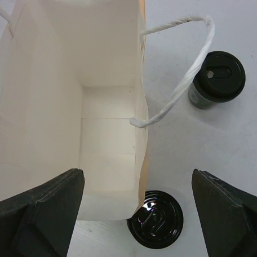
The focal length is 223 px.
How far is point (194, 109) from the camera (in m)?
0.455
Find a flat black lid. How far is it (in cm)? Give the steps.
Pixel: (154, 218)
Endpoints: (141, 244), (173, 198)
Apparent size = sqrt((173 - 141)^2 + (244 - 198)^2) = 56 px
True size: about 9.1 cm
Distance from the camera = focal length * true size / apparent size = 223 * 9.1 / 56 = 36.2 cm
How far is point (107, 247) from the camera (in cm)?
39.3
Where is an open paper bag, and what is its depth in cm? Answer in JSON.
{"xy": [71, 113], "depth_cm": 37.0}
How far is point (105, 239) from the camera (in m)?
0.396
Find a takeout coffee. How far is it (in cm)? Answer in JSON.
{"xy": [218, 79], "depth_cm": 35.6}
